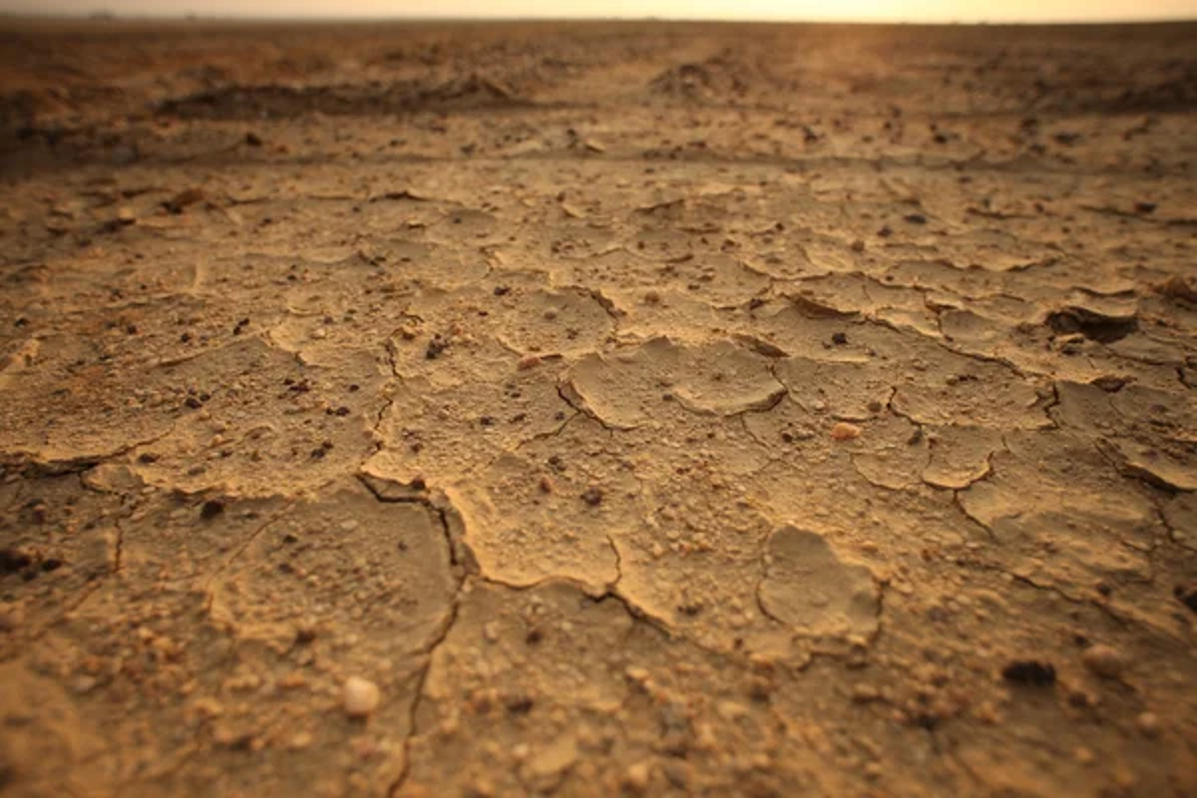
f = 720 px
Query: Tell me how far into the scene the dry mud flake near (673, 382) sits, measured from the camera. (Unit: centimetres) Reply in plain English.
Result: From the viewpoint of this photo, the dry mud flake near (673, 382) is 55.5 centimetres away.
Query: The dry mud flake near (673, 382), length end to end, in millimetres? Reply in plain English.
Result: The length of the dry mud flake near (673, 382) is about 160 millimetres.
